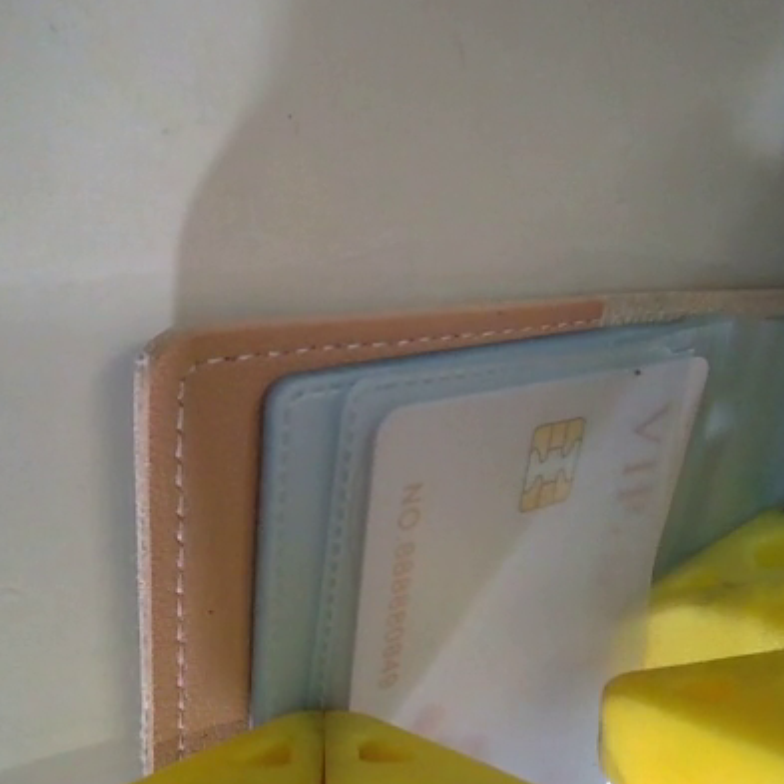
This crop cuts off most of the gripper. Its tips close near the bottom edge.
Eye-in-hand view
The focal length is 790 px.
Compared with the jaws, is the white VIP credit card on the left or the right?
right
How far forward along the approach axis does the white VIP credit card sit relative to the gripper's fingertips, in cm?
1.5 centimetres
